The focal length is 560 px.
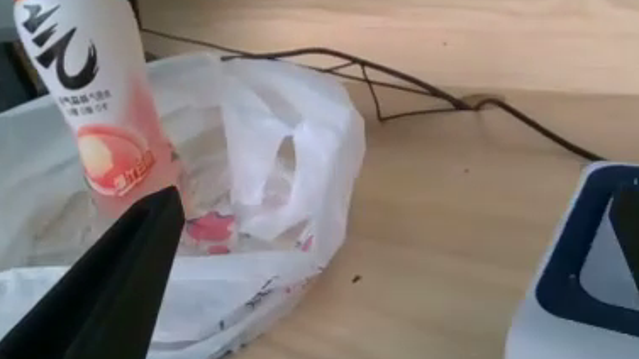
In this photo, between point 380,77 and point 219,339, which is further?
point 380,77

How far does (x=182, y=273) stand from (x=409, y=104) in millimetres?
354

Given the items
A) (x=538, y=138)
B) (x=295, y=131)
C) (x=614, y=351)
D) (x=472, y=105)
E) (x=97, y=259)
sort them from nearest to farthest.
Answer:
1. (x=97, y=259)
2. (x=614, y=351)
3. (x=295, y=131)
4. (x=538, y=138)
5. (x=472, y=105)

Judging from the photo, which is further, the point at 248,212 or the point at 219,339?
the point at 248,212

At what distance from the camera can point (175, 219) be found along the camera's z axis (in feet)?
0.383

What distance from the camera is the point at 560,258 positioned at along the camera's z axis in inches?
7.43

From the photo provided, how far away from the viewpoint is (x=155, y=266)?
10.4cm

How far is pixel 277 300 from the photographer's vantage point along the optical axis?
27.6 centimetres

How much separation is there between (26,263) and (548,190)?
0.361 metres

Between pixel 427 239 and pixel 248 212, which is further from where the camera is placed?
pixel 248 212

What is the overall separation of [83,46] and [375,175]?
215 millimetres

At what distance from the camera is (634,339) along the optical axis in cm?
15.3

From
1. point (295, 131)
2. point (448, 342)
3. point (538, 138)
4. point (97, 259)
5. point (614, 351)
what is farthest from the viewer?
point (538, 138)

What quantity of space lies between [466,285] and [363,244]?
3.03 inches

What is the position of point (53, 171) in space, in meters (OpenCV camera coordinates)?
(-0.208, -0.005, 0.451)

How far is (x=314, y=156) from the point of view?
337 mm

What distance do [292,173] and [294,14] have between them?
35.2cm

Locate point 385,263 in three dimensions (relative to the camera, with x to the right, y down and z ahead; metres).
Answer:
(0.039, 0.049, 0.318)

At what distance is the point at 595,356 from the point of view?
156 mm

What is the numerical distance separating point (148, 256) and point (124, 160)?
0.293 metres

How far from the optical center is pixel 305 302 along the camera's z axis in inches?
11.81

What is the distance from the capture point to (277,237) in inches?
13.78

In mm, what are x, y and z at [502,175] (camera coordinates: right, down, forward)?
(131, -3, 386)
